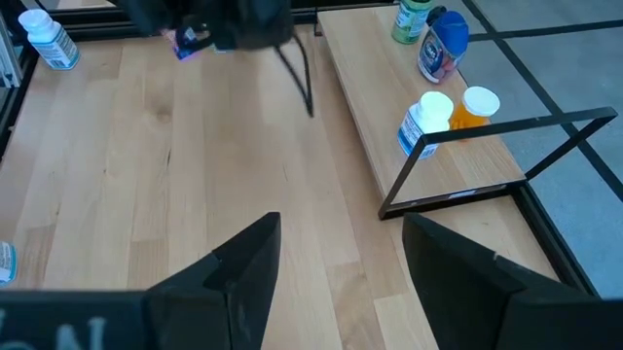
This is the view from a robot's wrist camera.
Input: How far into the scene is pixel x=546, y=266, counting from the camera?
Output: 40.8 cm
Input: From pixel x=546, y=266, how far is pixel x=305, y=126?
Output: 38.9 cm
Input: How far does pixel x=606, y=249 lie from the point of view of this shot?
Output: 136.8 cm
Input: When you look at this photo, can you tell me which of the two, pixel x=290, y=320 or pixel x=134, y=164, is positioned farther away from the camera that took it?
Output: pixel x=134, y=164
